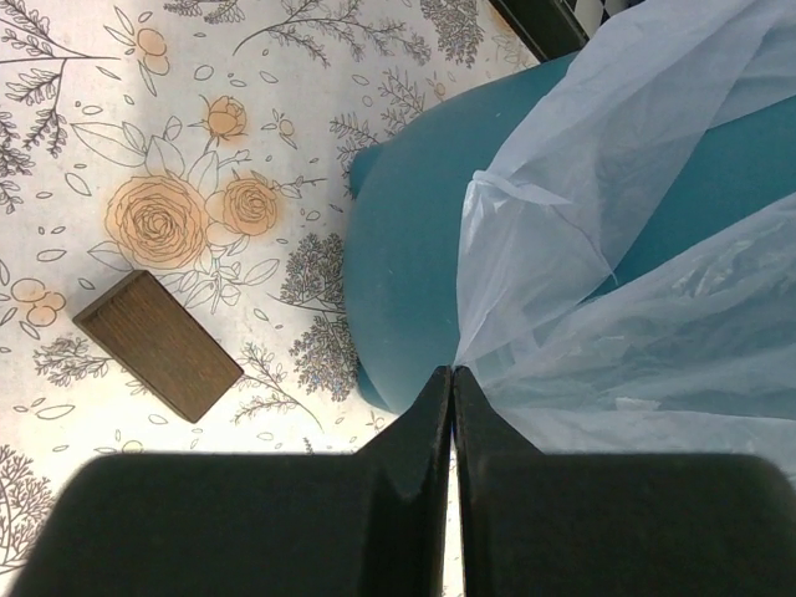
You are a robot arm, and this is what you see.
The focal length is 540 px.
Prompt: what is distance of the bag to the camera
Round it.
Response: 13 cm.

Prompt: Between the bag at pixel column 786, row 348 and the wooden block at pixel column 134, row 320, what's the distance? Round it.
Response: 22 cm.

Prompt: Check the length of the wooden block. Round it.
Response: 6 cm.

